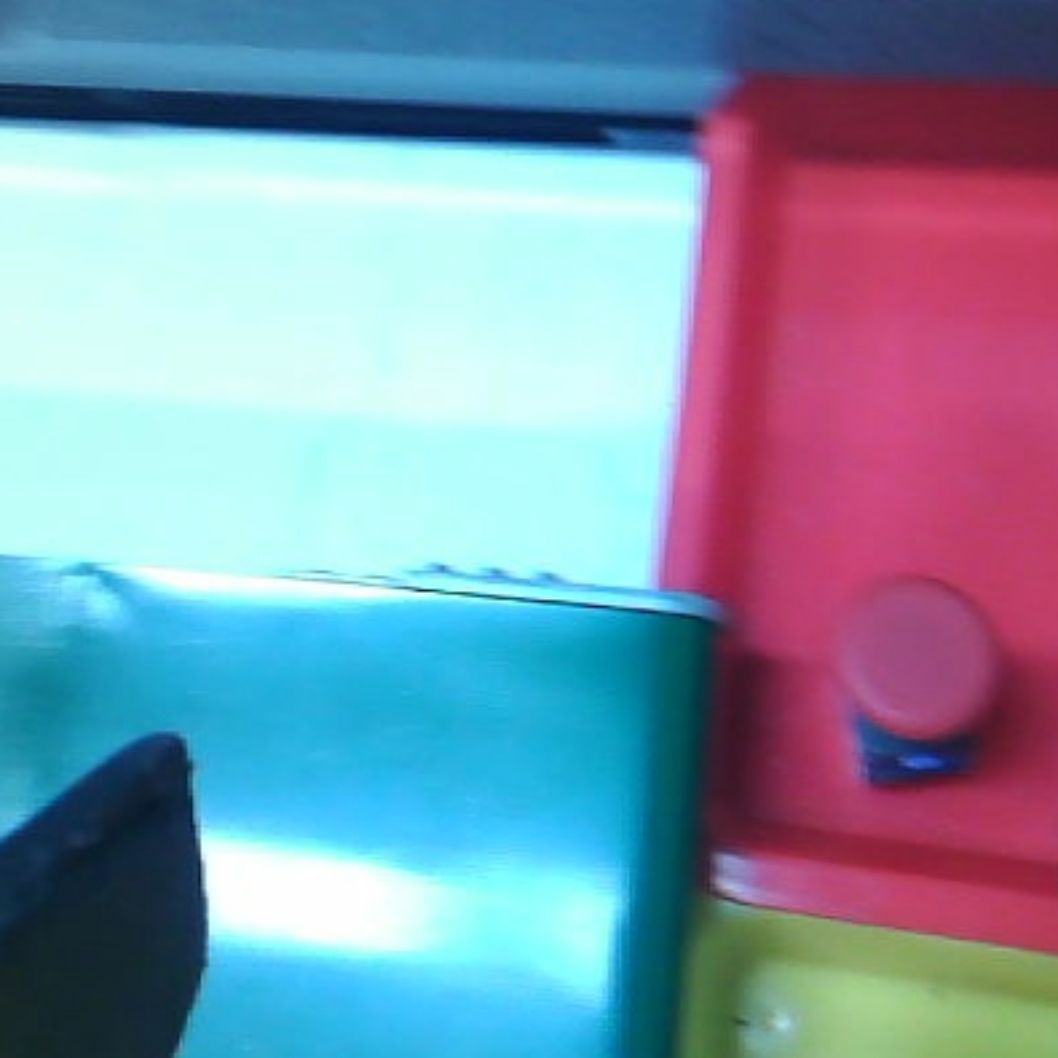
Q: Any idea how wide the red button seen at (920, 654) is?
A: 3.5 centimetres
Q: What distance is the red button seen at (920, 654) from the camera at?
A: 29.8 centimetres
